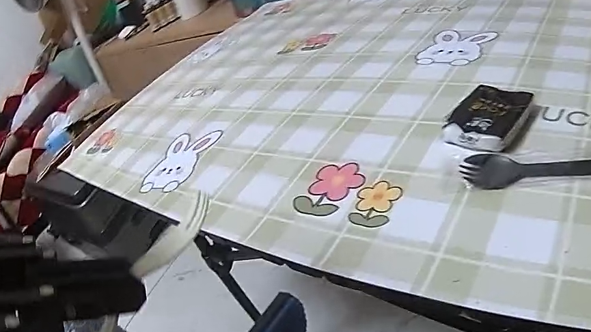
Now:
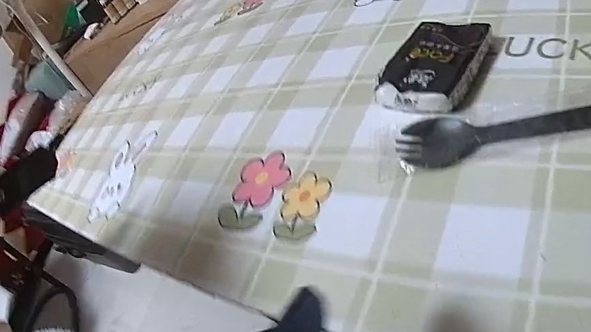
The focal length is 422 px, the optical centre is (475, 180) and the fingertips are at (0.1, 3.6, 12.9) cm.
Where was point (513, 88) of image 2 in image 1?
[547, 142]
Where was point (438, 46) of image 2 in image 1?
[494, 103]
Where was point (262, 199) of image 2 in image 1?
[337, 195]
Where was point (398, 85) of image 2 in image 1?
[463, 127]
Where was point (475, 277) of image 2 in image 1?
[516, 261]
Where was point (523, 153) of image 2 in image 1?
[554, 185]
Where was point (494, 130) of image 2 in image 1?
[533, 167]
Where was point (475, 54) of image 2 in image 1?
[522, 114]
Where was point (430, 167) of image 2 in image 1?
[485, 187]
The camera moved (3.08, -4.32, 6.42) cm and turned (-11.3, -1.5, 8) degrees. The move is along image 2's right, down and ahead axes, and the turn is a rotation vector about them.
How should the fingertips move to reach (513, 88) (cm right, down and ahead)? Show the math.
Same point in image 1: (547, 142)
Lens distortion: small
With the camera's turn undone = (547, 142) rotated by (11.3, 1.5, -8) degrees = (549, 44)
Shift in y = 44 - 88 = -44 px
Pixels from centre = 44 - 180 = -136 px
Depth = (focal length × move down - pixels from centre × move ahead) / shift = (422 × (-4.32) - (-136) × 6.42) / (-44) = (-1823.04 - (-873.12)) / (-44) = -949.92 / (-44) = 21.6 cm
Right of the camera = (x - centre x) × depth / focal length = (513 - 475) × 21.6 / 422 = 1.9 cm
Down from the camera = (y - centre y) × depth / focal length = (88 - 180) × 21.6 / 422 = -4.7 cm
Offset = (right, down, depth) - fingertips = (1.9, -4.7, 21.6) - (0.1, 3.6, 12.9) = (1.8, -8.3, 8.7) cm
Between the fingers? no
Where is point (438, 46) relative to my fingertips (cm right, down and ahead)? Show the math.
Same point in image 1: (494, 103)
Lens distortion: small
With the camera's turn undone = (494, 103) rotated by (11.3, 1.5, -8) degrees = (489, 10)
Shift in x = 489 - 438 = 51 px
Pixels from centre = 489 - 475 = 14 px
Depth = (focal length × move right - pixels from centre × move ahead) / shift = (422 × 3.08 - 14 × 6.42) / 51 = (1299.76 - 89.88) / 51 = 1209.88 / 51 = 23.7 cm
Right of the camera ≈ -2.1 cm
Down from the camera ≈ -7.9 cm
Offset = (right, down, depth) - fingertips = (-2.1, -7.9, 23.7) - (0.1, 3.6, 12.9) = (-2.2, -11.5, 10.8) cm
Between the fingers? no
